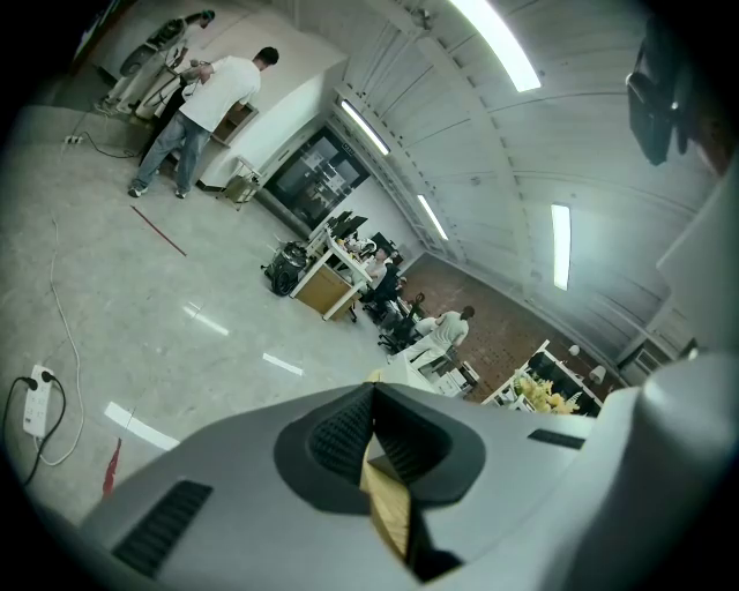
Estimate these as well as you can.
Kindly provide the distance between the surface at x=469, y=200 and the surface at x=395, y=327. (Unit: cm)

263

depth of the surface at x=395, y=327
(Unit: cm)

316

Does the surface at x=231, y=188 lie beyond 130 cm of the camera? Answer yes or no.

Yes

Estimate how far from the lens the surface at x=469, y=200 is. (Unit: cm)

256

Would the surface at x=502, y=371 be farther from the viewpoint than the surface at x=411, y=282? Answer yes or no.

No

Please tell me the depth of the surface at x=431, y=165 as seen from the camera. (Unit: cm)

259

The surface at x=243, y=381 is how far from the camera? (Unit: cm)

75

Straight-line distance, the surface at x=231, y=188 to the surface at x=502, y=371? (Unit: cm)

548

